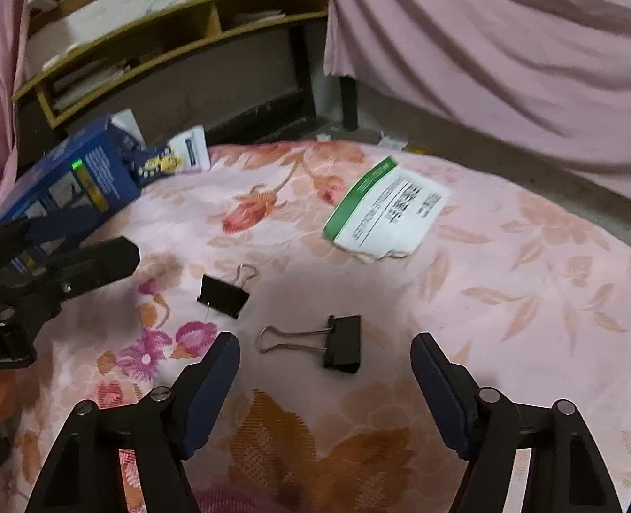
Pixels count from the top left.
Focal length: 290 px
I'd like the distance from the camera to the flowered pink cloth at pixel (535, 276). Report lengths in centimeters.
12.9 cm.

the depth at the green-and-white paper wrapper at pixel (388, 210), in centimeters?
15.7 cm.

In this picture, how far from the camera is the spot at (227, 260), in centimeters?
16.4 cm.

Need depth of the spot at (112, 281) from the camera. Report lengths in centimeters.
10.5 cm.

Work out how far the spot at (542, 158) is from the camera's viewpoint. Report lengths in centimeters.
62.0 cm.

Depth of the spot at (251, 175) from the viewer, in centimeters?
22.2 cm.

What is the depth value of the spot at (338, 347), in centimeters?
12.0 cm.

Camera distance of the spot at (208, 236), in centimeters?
17.8 cm.

